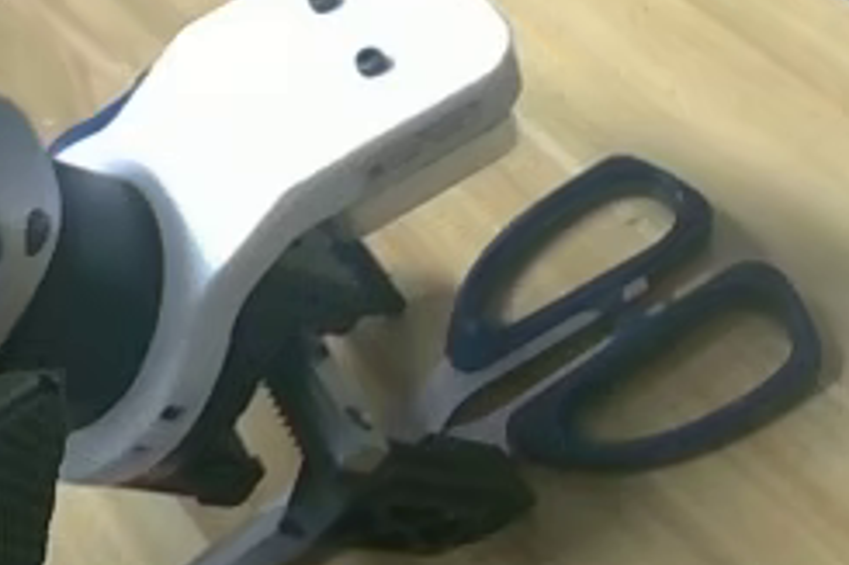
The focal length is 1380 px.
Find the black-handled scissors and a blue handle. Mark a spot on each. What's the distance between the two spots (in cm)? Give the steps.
Black-handled scissors: at (611, 317), depth ≈ 34.1 cm
Blue handle: at (479, 337), depth ≈ 34.2 cm
Gap across the image ≈ 3.3 cm
Depth gap = 34.2 - 34.1 = 0.1 cm
Distance = sqrt(gap across the image^2 + depth gap^2) = sqrt(3.3^2 + 0.1^2) = 3.3 cm
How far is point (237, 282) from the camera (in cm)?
23.5
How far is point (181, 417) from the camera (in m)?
0.243
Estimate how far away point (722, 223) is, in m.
0.351
